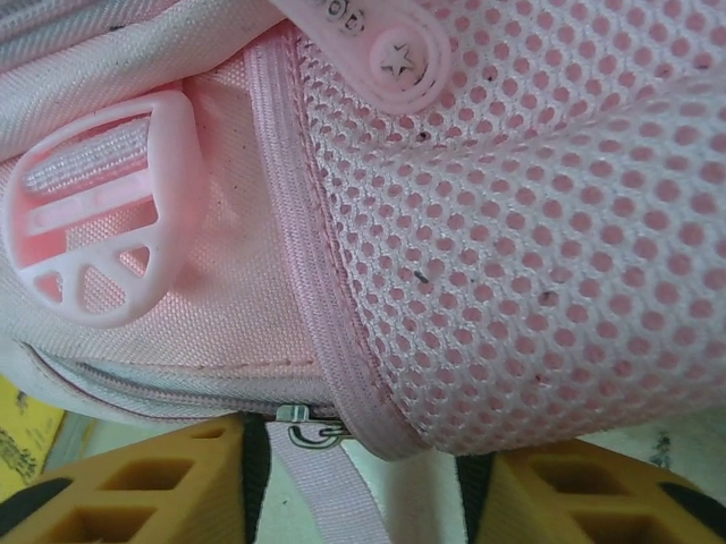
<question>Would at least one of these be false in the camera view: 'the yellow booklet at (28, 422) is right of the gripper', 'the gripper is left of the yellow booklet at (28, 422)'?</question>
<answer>yes</answer>
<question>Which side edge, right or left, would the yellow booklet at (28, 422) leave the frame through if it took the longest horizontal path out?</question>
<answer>right</answer>
